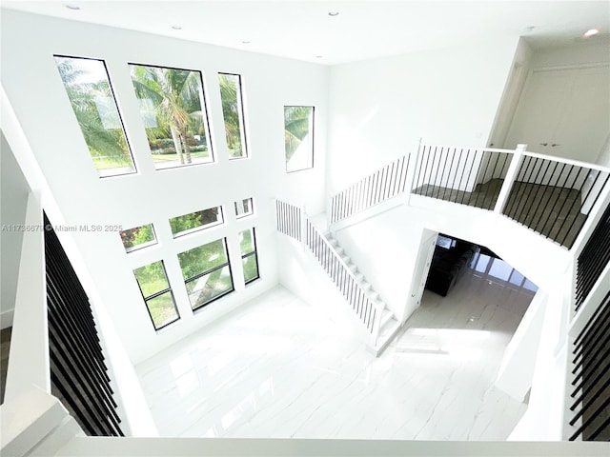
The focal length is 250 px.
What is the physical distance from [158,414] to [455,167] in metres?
6.94

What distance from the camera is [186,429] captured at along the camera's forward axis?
13.0 ft

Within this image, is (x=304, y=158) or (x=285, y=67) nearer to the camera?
(x=285, y=67)

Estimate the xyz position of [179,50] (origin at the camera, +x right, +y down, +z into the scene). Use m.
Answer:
(-1.97, -2.80, 3.97)

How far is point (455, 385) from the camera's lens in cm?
446

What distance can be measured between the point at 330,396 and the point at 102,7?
6.09 meters

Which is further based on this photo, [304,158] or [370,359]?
[304,158]

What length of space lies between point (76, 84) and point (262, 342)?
5.25 metres

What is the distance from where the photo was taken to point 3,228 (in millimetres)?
1976

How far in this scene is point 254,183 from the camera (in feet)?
18.4

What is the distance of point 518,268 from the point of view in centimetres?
342

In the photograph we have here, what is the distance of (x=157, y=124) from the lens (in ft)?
13.6

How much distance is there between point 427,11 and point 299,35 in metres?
1.75

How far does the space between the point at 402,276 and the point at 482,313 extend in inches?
97.7

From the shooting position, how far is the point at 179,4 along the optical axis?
8.68 ft

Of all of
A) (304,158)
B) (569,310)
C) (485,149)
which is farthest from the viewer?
(304,158)

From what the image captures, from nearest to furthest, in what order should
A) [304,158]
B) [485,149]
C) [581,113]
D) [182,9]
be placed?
[182,9] < [485,149] < [581,113] < [304,158]

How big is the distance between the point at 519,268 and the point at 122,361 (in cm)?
492

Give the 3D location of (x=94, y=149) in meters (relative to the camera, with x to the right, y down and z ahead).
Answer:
(-3.05, -1.14, 3.65)

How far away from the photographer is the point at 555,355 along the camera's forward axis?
2.00 metres

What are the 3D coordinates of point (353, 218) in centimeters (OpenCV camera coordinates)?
(107, -22, 561)

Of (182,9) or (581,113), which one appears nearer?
(182,9)

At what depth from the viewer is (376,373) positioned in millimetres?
4723
